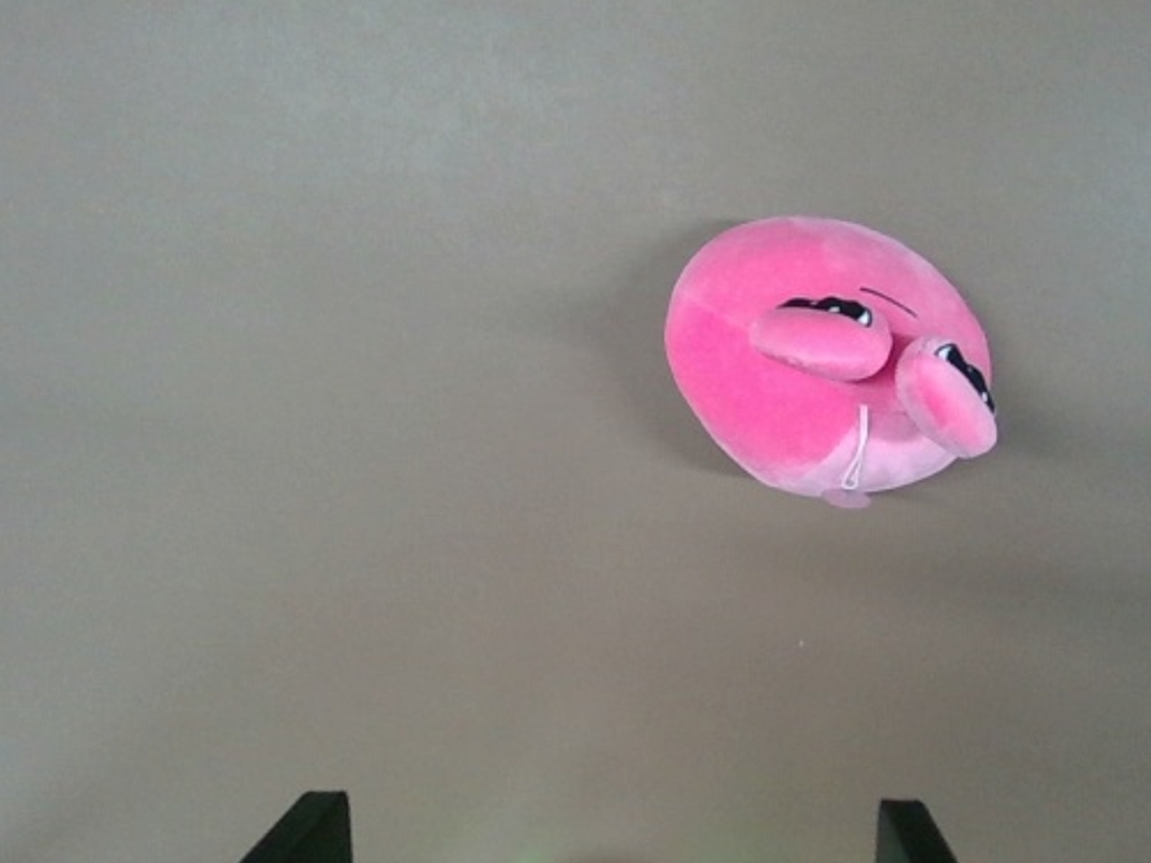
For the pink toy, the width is 15.5 centimetres.
